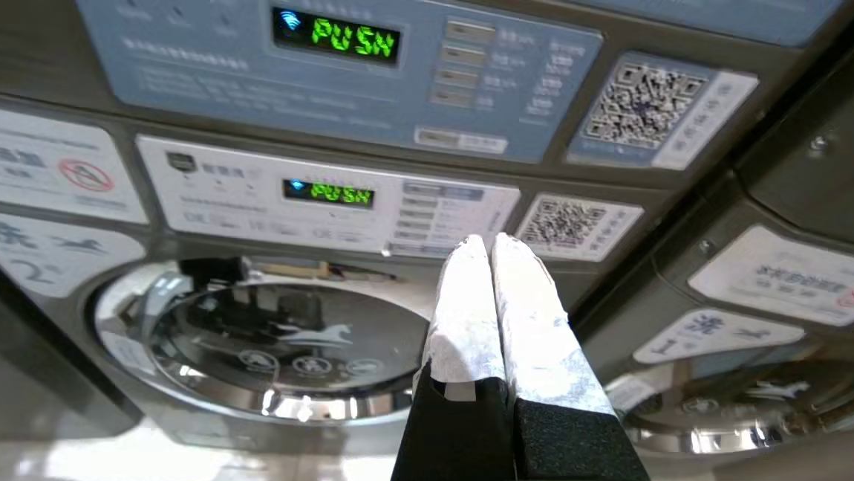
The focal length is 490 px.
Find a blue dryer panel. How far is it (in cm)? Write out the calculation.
Pixel: (344, 68)
Opposite edges: (87, 29), (575, 95)
Apparent size = √((575 − 87)² + (95 − 29)²) = 492 px
Real size ≈ 27.8 cm
Depth = focal length × real size ÷ apparent size = 490 × 27.8 ÷ 492 = 27.7 cm
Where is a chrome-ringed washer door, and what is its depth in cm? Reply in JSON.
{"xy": [269, 349], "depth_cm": 66.4}
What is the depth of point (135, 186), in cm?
37.0
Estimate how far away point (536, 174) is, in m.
0.37
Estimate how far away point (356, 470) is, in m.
1.16
